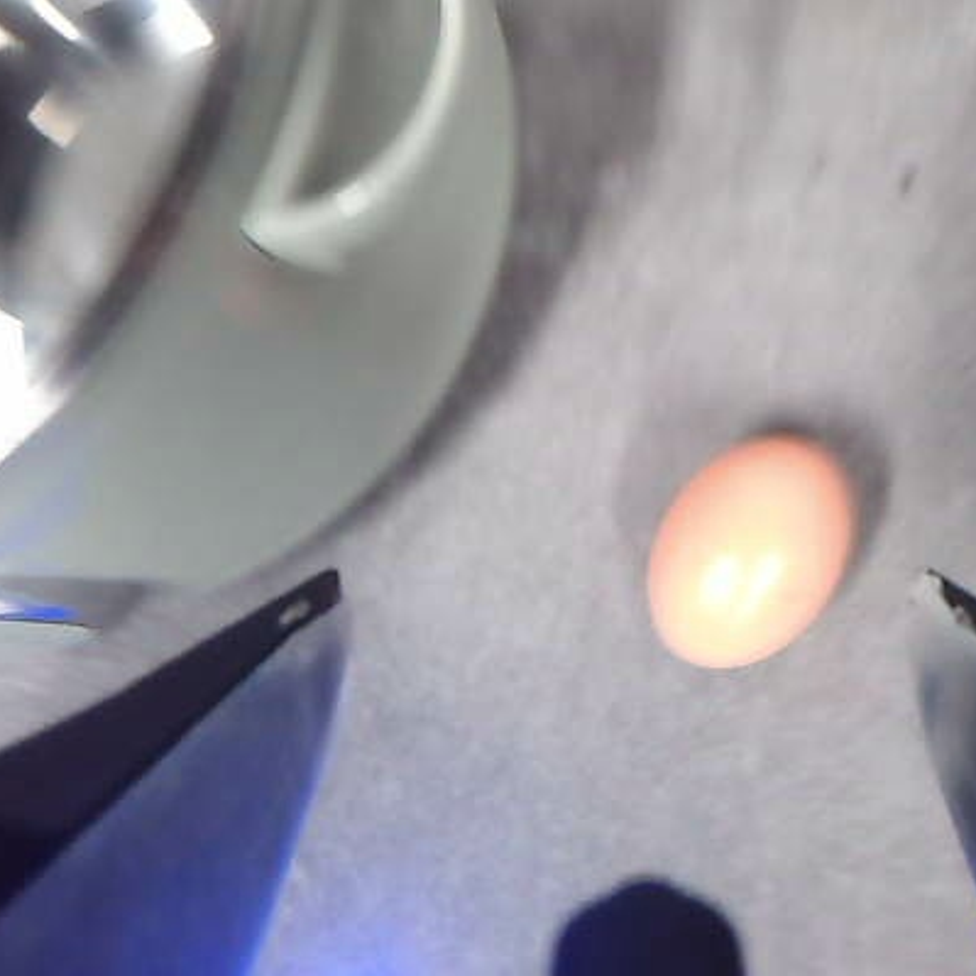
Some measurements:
**Relative to the egg located at (754, 541), is steering to the right a move toward or away from it?**
Toward.

**Which half of the picture would contain the egg located at (754, 541), right or left, after a flip that keeps the top and bottom edges where they are?**
Left.

